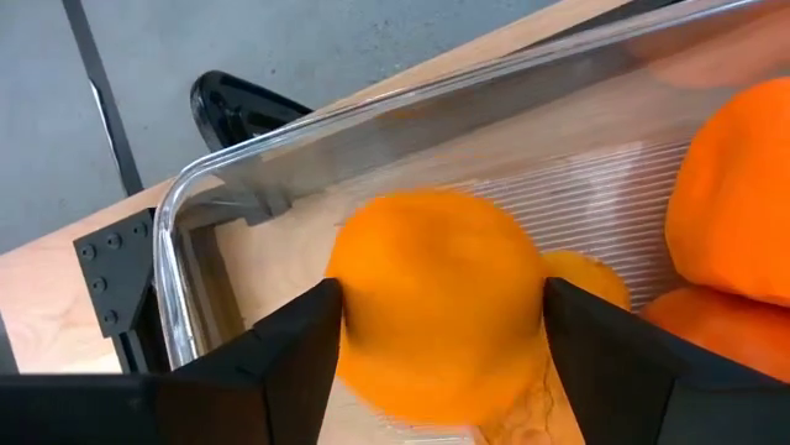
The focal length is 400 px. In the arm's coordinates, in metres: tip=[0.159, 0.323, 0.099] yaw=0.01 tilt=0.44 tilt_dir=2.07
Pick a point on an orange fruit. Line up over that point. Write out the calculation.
Orange fruit: at (431, 296)
Where the gripper would land: (435, 296)
Offset right in the picture ~ 0.001 m
Offset up in the picture ~ 0.003 m
Picture right, in the arm's axes = (cos(yaw), sin(yaw)) = (cos(0.01), sin(0.01)) = (1.000, 0.010)
Picture up, in the arm's axes = (-sin(yaw), cos(yaw)) = (-0.010, 1.000)
Move = offset right * picture right + offset up * picture up = 0.001 * (1.000, 0.010) + 0.003 * (-0.010, 1.000) = (0.001, 0.003) m
Target = tip + move = (0.159, 0.323) + (0.001, 0.003) = (0.160, 0.326) m
Distance to move = sqrt(0.001**2 + 0.003**2) = 0.003 m
Lined up before the move (within 0.02 m)? 0.003 < 0.02, so yes
